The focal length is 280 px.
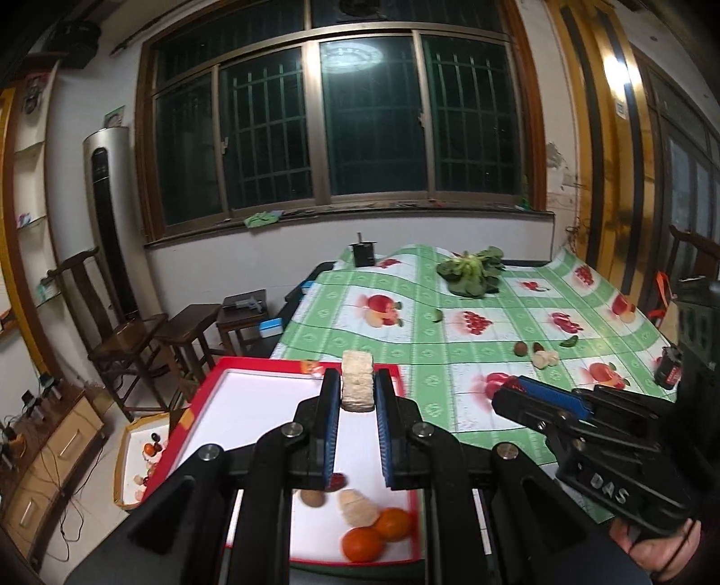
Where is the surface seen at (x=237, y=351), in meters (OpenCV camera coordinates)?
(-0.646, 0.255, 1.391)

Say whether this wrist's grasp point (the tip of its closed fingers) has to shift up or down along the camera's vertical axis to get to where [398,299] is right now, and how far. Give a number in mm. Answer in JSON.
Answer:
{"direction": "up", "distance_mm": 46}

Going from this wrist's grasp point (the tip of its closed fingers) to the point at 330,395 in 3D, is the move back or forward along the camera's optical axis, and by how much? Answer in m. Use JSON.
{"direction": "back", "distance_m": 0.033}

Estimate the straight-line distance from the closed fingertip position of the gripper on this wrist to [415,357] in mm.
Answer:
321

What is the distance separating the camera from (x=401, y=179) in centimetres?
150.9

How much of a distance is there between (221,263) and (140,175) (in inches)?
38.00

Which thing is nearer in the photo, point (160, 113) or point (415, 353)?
point (415, 353)

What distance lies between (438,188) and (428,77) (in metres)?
0.715

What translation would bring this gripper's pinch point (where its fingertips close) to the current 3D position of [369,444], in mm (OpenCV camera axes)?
(14, 121, 152)

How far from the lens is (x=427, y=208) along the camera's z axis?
140.3 centimetres

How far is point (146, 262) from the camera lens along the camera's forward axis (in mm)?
1470

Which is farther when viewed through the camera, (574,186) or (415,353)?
(574,186)

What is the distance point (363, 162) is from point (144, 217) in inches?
61.86

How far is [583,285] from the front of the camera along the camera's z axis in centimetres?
57.6

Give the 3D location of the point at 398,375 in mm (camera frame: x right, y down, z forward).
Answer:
(55, 96, 363)

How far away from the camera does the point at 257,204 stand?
5.478ft

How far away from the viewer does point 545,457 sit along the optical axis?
223mm

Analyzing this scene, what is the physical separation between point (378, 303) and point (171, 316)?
1.919m

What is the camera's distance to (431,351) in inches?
17.35

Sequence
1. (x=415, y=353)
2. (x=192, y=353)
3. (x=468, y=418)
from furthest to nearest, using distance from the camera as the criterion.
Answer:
1. (x=192, y=353)
2. (x=415, y=353)
3. (x=468, y=418)

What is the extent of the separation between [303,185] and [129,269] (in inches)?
48.83

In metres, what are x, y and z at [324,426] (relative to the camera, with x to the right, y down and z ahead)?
(-0.010, 0.039, 0.082)

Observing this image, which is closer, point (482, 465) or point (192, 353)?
point (482, 465)

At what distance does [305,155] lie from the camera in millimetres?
1523

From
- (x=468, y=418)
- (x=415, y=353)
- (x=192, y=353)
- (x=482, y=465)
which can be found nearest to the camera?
(x=482, y=465)

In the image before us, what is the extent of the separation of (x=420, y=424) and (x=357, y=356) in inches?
1.76

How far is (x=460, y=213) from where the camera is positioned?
1.389m
